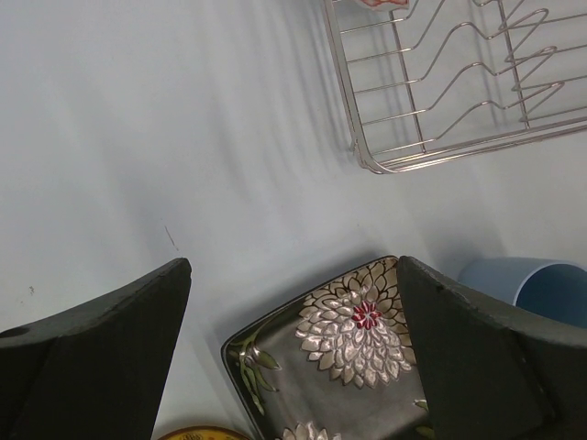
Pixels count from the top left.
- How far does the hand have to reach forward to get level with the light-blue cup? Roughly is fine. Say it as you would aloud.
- seven centimetres
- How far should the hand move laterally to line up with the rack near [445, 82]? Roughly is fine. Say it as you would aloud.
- right: fifteen centimetres
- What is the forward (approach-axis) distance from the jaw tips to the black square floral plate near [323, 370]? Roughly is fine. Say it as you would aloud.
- three centimetres
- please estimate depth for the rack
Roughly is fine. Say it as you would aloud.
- thirty-six centimetres
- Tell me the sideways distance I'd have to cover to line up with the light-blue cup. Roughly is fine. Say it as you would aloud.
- right: twenty-two centimetres
